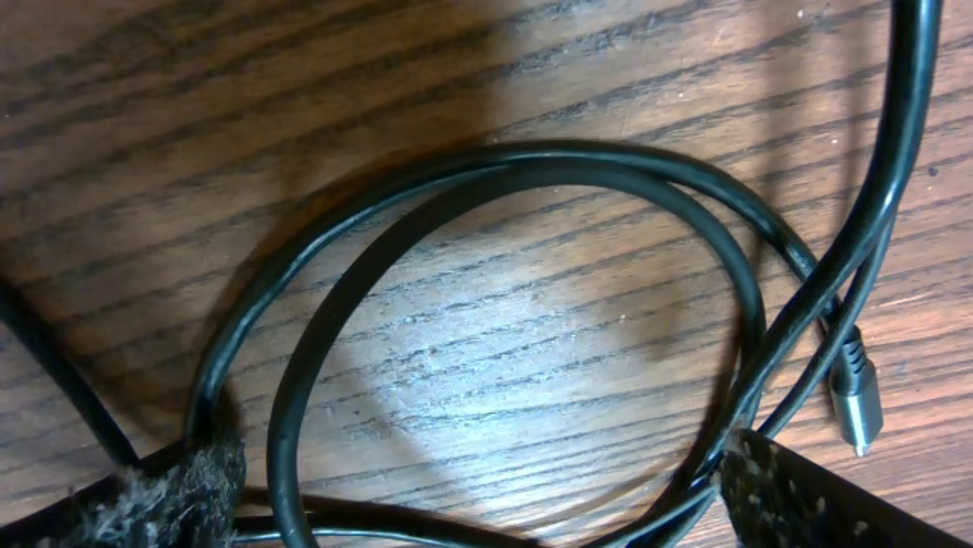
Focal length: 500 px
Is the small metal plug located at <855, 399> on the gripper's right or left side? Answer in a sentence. To reach the small metal plug located at <855, 399>, the hand has to go right.
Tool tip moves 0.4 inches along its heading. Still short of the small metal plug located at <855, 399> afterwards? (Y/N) Y
